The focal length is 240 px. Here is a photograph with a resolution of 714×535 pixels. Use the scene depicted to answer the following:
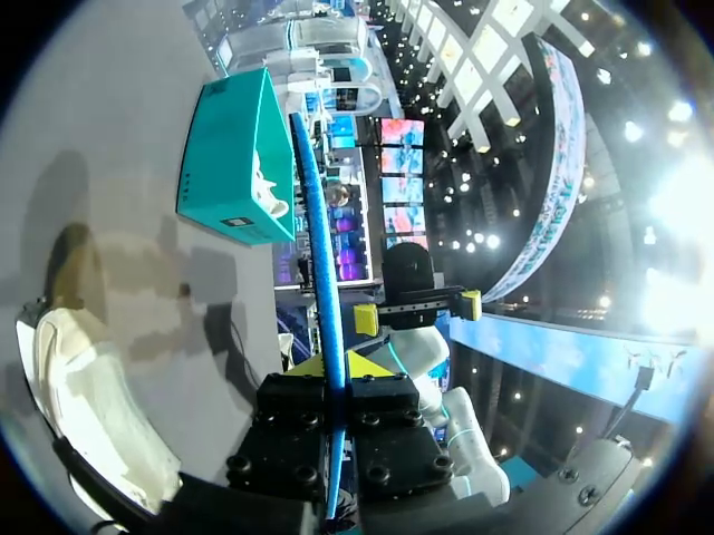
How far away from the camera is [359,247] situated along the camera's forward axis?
6251mm

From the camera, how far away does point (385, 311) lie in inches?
10.98

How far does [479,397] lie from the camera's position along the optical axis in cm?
457.4

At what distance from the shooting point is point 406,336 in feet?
1.367

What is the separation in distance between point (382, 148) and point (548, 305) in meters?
5.648

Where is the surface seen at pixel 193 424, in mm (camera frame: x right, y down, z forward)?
(-249, 250, 250)

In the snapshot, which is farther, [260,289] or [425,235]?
[425,235]

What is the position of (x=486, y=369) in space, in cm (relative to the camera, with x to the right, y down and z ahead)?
(319.3, 239.0, 445.7)

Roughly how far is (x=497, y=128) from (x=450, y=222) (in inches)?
110.02

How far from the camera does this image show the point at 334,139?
592.0 centimetres

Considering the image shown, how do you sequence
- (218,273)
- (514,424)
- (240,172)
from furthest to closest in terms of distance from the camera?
(514,424)
(218,273)
(240,172)

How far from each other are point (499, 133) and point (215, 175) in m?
5.254

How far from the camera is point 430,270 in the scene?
293mm

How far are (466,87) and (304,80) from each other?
3.479m

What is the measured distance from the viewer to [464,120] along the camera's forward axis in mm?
4085

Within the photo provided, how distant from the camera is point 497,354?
3978 millimetres

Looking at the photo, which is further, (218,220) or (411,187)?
(411,187)

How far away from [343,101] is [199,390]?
547.0 centimetres

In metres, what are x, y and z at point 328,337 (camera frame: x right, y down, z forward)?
(-0.008, 0.026, 0.084)

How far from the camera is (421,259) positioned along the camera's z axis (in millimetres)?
294

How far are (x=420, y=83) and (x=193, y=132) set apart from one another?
23.080 feet

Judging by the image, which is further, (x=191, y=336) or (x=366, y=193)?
(x=366, y=193)

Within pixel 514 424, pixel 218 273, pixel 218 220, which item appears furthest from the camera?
pixel 514 424
